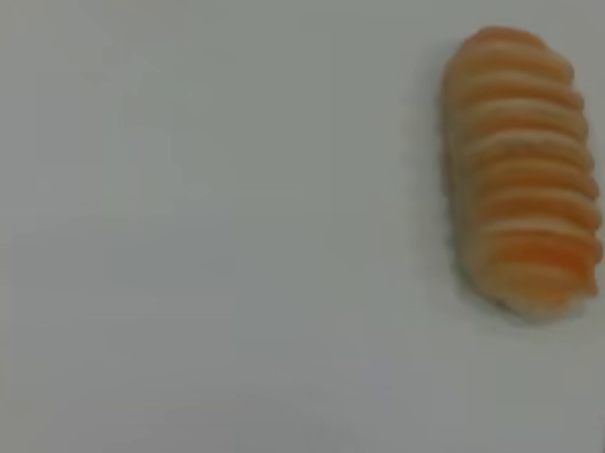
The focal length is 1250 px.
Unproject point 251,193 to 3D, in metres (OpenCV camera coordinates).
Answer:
(-0.023, -0.015, 0.564)

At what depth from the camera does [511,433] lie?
506 millimetres

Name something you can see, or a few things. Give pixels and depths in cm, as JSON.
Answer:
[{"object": "bread", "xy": [523, 197], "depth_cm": 51.9}]

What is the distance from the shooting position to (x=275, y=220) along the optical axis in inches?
21.94

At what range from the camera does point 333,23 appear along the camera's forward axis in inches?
24.68

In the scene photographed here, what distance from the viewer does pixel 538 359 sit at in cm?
52.6

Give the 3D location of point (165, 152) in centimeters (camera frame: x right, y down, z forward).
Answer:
(-6.2, -3.4, 57.5)

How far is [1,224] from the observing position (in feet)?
1.793

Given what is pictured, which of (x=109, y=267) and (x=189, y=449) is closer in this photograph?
(x=189, y=449)

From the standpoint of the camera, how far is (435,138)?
590 mm

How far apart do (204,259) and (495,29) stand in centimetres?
17.7

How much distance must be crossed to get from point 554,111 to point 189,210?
167 mm

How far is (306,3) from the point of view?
0.634 meters

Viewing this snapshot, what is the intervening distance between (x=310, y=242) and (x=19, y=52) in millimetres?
171

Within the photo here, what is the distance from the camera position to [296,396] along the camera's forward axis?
0.509 meters

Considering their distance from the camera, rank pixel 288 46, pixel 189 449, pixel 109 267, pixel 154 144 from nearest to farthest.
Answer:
1. pixel 189 449
2. pixel 109 267
3. pixel 154 144
4. pixel 288 46

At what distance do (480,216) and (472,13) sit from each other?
6.12 inches

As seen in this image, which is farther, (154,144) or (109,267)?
(154,144)
